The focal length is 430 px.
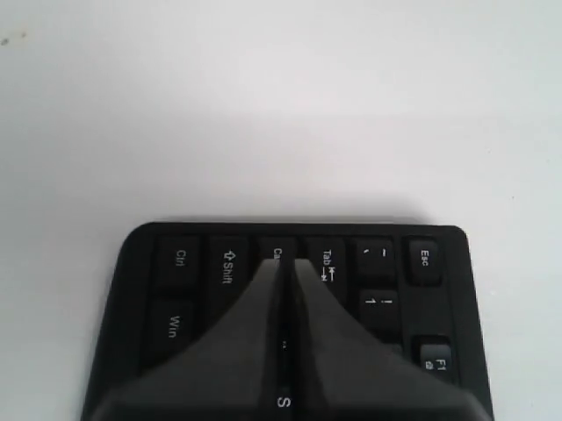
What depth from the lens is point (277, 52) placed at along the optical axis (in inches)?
8.88

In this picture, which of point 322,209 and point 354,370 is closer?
point 354,370

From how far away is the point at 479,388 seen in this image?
153 mm

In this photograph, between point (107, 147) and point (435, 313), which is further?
point (107, 147)

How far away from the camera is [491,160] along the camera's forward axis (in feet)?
0.686

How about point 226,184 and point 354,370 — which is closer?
point 354,370

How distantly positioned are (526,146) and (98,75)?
21.2 centimetres

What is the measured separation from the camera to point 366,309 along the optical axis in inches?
6.28

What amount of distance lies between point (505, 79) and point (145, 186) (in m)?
0.189

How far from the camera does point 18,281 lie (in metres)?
0.177

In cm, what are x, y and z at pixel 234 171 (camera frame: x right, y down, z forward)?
(-2.1, -1.0, 20.0)

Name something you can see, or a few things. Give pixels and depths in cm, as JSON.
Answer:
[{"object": "keyboard", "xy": [179, 260], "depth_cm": 16.6}]

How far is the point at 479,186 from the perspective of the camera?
204 mm

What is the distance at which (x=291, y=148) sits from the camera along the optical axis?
8.11 inches

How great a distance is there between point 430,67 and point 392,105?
33 mm

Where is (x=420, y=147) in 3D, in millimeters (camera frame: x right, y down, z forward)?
(68, -22, 210)

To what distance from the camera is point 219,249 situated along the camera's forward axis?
167 millimetres

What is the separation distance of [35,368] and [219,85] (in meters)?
0.145
